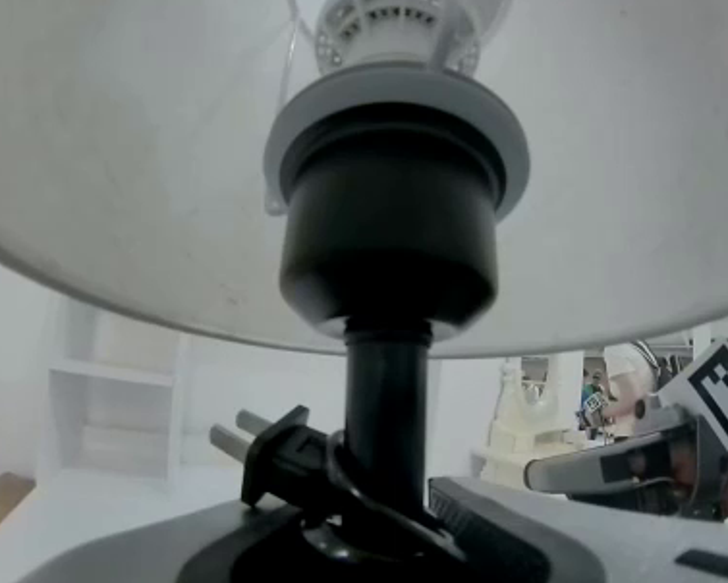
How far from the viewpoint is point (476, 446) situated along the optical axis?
49.08 inches

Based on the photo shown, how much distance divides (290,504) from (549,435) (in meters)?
1.890

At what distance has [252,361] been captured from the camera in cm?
81.9

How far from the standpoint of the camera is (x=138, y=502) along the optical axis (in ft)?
1.321

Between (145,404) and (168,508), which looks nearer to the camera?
(168,508)

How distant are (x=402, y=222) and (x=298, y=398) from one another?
0.888 m

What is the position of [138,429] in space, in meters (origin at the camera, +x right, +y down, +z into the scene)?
(-0.612, 0.339, 0.620)

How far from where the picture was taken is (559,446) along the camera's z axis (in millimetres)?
1328

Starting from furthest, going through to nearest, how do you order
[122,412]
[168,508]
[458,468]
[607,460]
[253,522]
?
[458,468] > [122,412] > [168,508] > [607,460] > [253,522]

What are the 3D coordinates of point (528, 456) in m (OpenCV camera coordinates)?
(0.795, 0.781, 1.130)

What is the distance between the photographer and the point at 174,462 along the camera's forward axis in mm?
469

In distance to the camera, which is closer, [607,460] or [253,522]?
[253,522]

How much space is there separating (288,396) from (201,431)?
0.901 ft

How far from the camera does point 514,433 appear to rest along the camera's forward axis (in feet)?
3.973

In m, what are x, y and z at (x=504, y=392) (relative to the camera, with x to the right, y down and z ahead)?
(0.748, 0.523, 1.370)

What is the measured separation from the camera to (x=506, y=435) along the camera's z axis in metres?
1.226

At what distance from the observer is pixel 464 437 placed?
1.216 metres

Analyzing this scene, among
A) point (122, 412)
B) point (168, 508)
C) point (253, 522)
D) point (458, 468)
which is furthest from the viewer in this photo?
point (458, 468)

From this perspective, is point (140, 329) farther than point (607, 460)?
Yes

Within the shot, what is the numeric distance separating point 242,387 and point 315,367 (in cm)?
23.5

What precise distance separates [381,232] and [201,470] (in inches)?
33.80

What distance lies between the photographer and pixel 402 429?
0.074 m

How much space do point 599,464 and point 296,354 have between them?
33.08 inches
